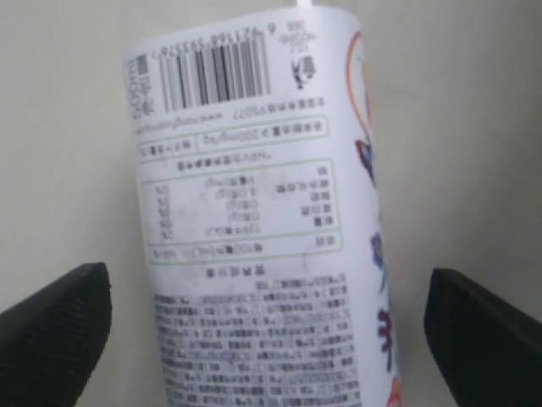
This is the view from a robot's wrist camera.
Going straight from the surface at [321, 70] to the surface at [279, 202] covers 0.03 m.
Out of the surface at [25, 166] and the surface at [321, 70], the one further from the camera is the surface at [25, 166].
The direct distance between the surface at [25, 166] and the surface at [24, 125] works out to 0.02 m.
As the crow flies, the surface at [97, 370] to the surface at [309, 231] is 0.15 m.
The range from the camera to the surface at [309, 231] is 0.09 m.
Looking at the surface at [279, 202] and the surface at [97, 370], the one further back is the surface at [97, 370].
In camera coordinates, the surface at [478, 46] has a depth of 0.14 m.
